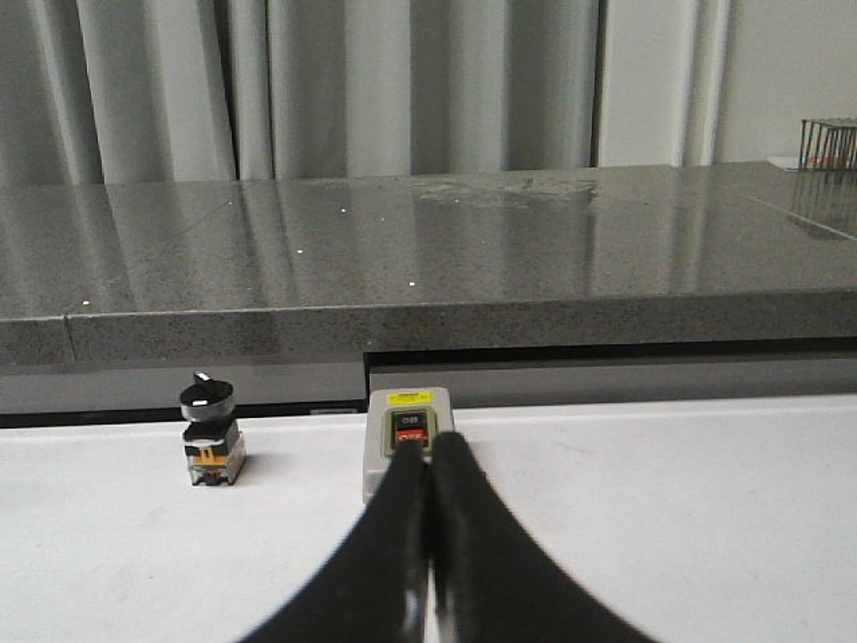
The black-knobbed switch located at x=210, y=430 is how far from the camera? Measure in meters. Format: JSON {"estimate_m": 0.442}
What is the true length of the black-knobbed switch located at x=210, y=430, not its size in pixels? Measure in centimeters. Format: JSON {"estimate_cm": 7.7}
